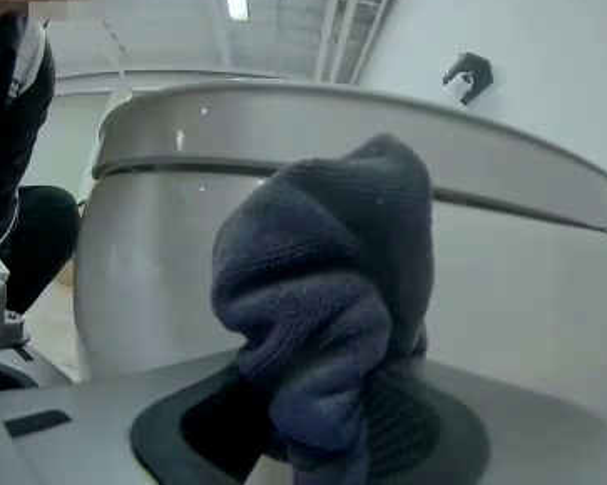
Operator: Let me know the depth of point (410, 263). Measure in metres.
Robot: Approx. 0.083m.
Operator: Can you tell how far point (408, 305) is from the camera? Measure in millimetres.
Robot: Approx. 88mm.
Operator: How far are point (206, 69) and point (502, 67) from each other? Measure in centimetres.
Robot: Approx. 344.1cm.
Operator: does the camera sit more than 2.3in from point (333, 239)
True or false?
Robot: True.
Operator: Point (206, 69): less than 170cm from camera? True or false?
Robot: False.
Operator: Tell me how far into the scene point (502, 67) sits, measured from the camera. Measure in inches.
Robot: Approx. 21.5in.
